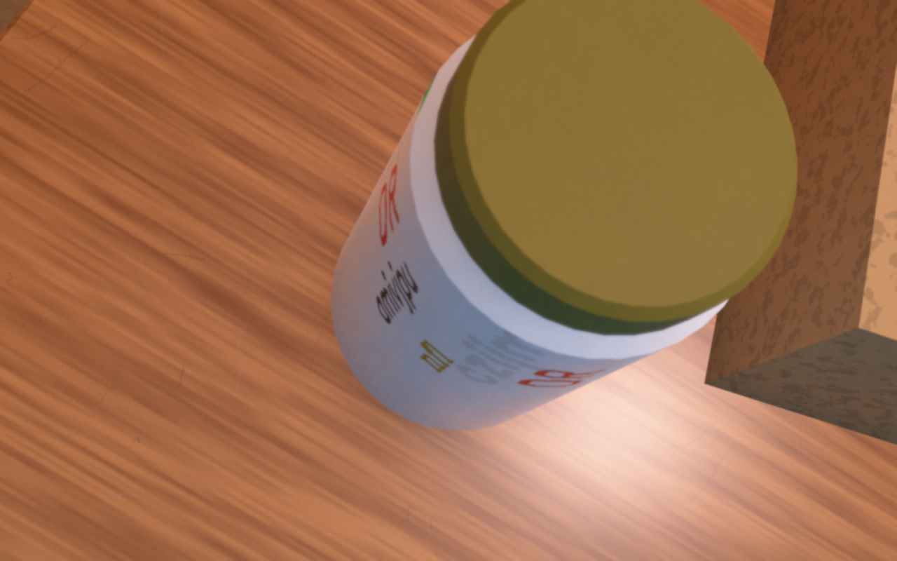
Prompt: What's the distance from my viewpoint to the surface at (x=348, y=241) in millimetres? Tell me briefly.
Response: Roughly 274 millimeters.

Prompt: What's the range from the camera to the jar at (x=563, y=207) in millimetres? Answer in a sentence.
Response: It's 179 millimeters away.

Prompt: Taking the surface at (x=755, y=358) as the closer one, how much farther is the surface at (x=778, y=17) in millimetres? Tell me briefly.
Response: Looks like 57 millimeters.

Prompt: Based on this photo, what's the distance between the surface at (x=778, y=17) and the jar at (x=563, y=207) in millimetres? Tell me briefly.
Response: 200 millimeters

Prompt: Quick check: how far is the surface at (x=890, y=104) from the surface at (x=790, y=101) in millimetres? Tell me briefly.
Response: Roughly 57 millimeters.

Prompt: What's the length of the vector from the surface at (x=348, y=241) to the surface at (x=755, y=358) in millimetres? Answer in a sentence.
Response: My estimate is 108 millimeters.

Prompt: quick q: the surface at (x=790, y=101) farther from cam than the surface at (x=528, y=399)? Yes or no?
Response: Yes

